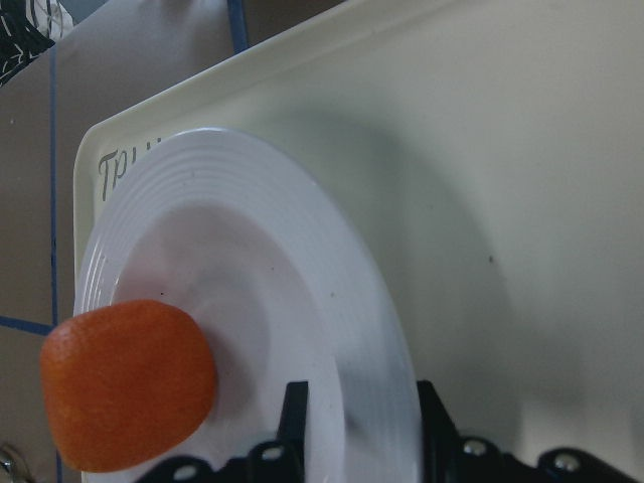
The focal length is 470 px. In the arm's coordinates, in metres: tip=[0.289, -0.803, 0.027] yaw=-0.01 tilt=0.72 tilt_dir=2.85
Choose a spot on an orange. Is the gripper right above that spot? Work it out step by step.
Orange: at (128, 372)
Going straight down, the gripper lands at: (359, 413)
Gap right in the image ~ -0.077 m
Gap up in the image ~ 0.011 m
Image right, in the arm's axes = (cos(yaw), sin(yaw)) = (cos(-0.01), sin(-0.01)) = (1.000, -0.010)
Image up, in the arm's axes = (-sin(yaw), cos(yaw)) = (0.010, 1.000)
Move = gap right * image right + gap up * image up = -0.077 * (1.000, -0.010) + 0.011 * (0.010, 1.000) = (-0.077, 0.012) m
Goal = tip + move = (0.289, -0.803) + (-0.077, 0.012) = (0.212, -0.791) m
Distance to move = sqrt((-0.077)**2 + 0.012**2) = 0.078 m
Lined up (within 0.02 m)? 0.078 >= 0.02, so no
